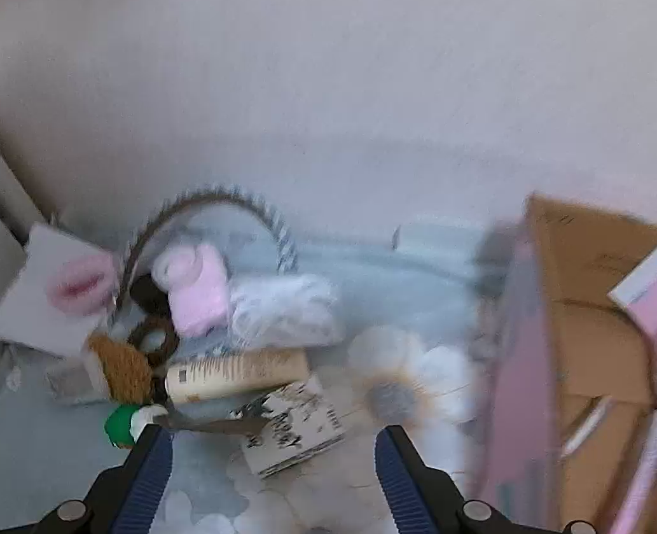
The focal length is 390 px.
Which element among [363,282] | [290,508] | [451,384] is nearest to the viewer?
[290,508]

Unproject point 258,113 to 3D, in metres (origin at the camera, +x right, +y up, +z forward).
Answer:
(-0.046, 0.109, 0.260)

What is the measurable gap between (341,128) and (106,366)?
0.715ft

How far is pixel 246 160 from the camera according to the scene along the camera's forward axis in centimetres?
29.3

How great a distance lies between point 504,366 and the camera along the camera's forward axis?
229 millimetres

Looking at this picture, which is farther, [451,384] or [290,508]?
[451,384]

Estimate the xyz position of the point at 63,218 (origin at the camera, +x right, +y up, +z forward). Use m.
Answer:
(-0.302, 0.068, 0.378)

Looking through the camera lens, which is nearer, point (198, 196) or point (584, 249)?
point (584, 249)

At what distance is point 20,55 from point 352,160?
30.0 cm

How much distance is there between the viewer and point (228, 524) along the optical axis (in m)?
0.19

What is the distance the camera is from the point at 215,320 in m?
0.27

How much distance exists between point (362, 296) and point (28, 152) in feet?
1.19

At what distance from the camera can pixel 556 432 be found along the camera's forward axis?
0.13 meters

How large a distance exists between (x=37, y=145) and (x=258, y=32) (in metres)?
0.26

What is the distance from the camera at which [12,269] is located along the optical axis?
1.097 ft

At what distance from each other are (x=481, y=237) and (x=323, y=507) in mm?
222

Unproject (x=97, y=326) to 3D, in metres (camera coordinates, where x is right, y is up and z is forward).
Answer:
(-0.185, -0.044, 0.274)

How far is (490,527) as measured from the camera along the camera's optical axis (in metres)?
0.07

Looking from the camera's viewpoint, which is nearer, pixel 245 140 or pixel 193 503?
pixel 193 503

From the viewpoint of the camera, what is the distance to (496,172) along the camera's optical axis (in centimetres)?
24.9

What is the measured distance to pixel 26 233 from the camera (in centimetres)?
35.2

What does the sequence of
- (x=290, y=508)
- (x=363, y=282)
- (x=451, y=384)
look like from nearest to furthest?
(x=290, y=508), (x=451, y=384), (x=363, y=282)

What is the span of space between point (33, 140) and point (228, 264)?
25.1 centimetres
